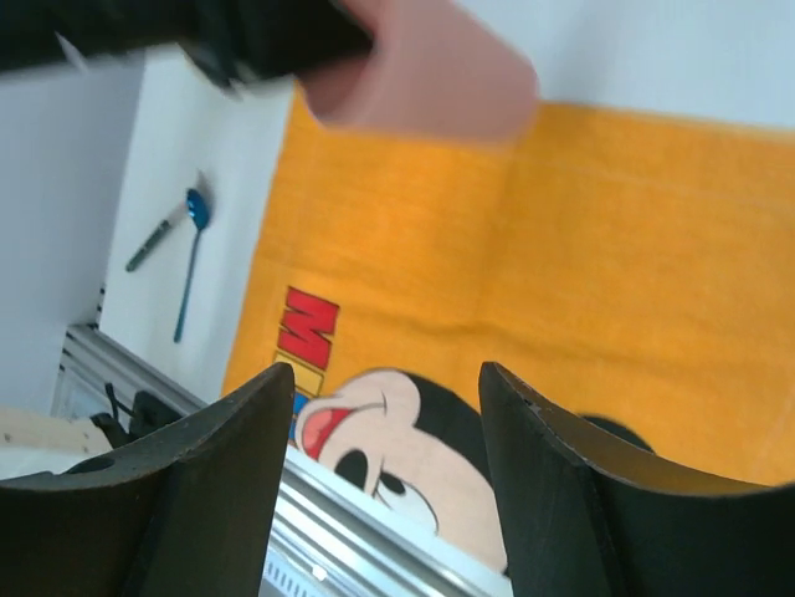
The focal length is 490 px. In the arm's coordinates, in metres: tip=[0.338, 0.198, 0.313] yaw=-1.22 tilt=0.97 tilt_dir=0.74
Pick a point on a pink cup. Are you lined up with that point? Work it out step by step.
Pink cup: pixel (437, 75)
Going straight down, the gripper lands at: (557, 325)
Offset right in the picture ≈ -0.030 m
Offset up in the picture ≈ 0.140 m
Picture right, in the arm's axes = (cos(yaw), sin(yaw)) = (cos(-1.22), sin(-1.22)) = (0.344, -0.939)
Picture up, in the arm's axes = (-sin(yaw), cos(yaw)) = (0.939, 0.344)
Move = offset right · picture right + offset up · picture up = -0.030 · (0.344, -0.939) + 0.140 · (0.939, 0.344) = (0.121, 0.076) m
Target = tip + move = (0.338, 0.198) + (0.121, 0.076) = (0.459, 0.274) m
Length of the move = √(0.121² + 0.076²) = 0.143 m
Lined up (within 0.02 m)? 0.143 ≥ 0.02, so no
